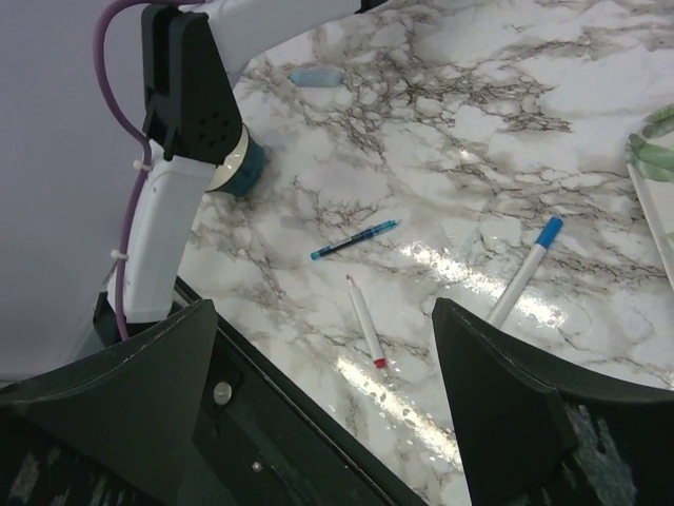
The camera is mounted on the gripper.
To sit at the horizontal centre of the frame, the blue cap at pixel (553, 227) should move left.
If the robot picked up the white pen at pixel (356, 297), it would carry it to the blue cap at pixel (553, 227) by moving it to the right in the frame.
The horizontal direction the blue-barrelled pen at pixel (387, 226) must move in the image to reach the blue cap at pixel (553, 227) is right.
